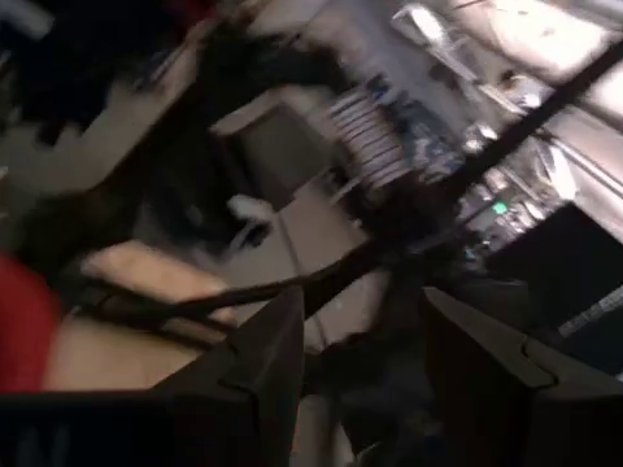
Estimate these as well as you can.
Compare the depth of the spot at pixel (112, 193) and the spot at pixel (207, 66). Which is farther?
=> The spot at pixel (112, 193) is the farther one.
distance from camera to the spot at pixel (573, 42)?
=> About 144.1 inches.
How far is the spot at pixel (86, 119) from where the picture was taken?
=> Looks like 64.6 inches.
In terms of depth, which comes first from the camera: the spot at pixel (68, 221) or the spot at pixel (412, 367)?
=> The closer one is the spot at pixel (412, 367).
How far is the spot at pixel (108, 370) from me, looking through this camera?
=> The camera is 21.4 inches from the spot at pixel (108, 370).
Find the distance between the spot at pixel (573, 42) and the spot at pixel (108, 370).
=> 176.0 inches or so.
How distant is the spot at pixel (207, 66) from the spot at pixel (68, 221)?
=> Somewhere around 9.3 inches.
